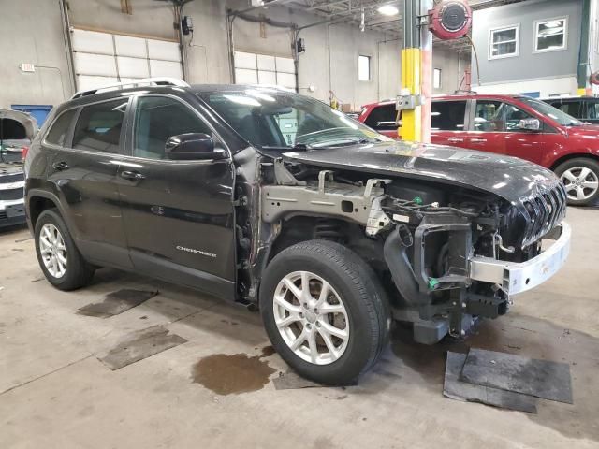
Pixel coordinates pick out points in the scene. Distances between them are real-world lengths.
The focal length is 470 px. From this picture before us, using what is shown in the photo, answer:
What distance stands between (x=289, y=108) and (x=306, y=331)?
5.22ft

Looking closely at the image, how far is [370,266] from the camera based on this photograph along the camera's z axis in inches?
95.0

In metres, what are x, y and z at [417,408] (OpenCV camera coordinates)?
(0.58, 0.90, 2.29)

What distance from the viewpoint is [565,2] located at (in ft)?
48.2

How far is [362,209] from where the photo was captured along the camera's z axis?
87.7 inches

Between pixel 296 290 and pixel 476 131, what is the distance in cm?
612

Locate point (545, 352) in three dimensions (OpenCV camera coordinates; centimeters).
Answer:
(148, 77, 282)

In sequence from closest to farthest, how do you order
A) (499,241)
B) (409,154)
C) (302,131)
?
1. (499,241)
2. (409,154)
3. (302,131)

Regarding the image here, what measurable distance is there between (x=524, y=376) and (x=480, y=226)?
1001 millimetres

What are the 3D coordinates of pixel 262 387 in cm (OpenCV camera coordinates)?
(-20, 87, 250)

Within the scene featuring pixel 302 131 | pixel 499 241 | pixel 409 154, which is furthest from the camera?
pixel 302 131

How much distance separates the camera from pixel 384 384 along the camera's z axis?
2506 millimetres

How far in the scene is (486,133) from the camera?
7480 millimetres

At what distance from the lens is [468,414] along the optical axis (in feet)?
7.28

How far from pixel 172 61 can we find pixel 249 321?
1257 cm

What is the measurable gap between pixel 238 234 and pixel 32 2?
1198 centimetres

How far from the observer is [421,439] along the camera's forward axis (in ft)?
6.74

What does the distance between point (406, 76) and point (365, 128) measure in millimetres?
3340

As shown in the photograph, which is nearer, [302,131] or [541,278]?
[541,278]

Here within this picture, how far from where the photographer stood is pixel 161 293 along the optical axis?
4.02 metres

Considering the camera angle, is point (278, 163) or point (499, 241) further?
point (278, 163)

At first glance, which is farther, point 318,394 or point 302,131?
point 302,131

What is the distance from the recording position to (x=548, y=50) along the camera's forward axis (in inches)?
596
